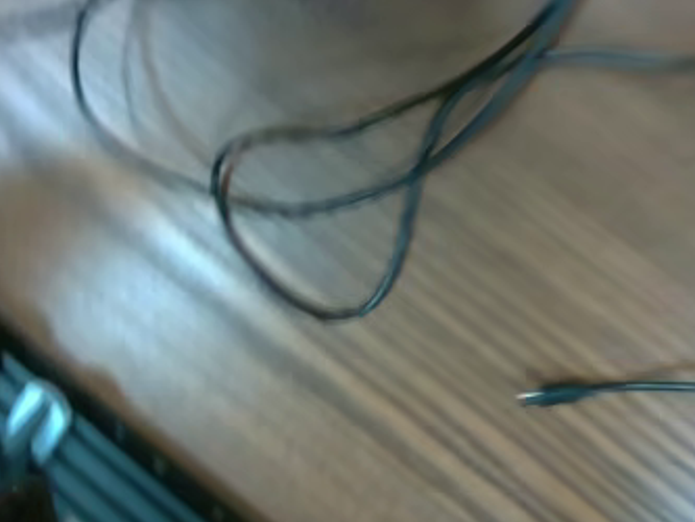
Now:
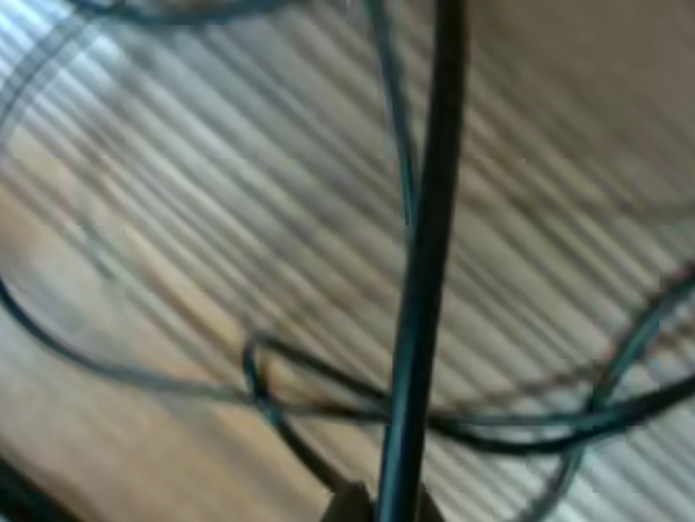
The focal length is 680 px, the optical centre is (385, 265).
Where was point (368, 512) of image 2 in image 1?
on the gripper
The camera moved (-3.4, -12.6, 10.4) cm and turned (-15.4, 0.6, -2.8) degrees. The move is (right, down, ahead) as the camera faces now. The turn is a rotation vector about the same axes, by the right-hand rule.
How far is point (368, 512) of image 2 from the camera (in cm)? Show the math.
In image 1: it moves with the camera, so can't triangulate
Depth by eye ≈ 8.0 cm
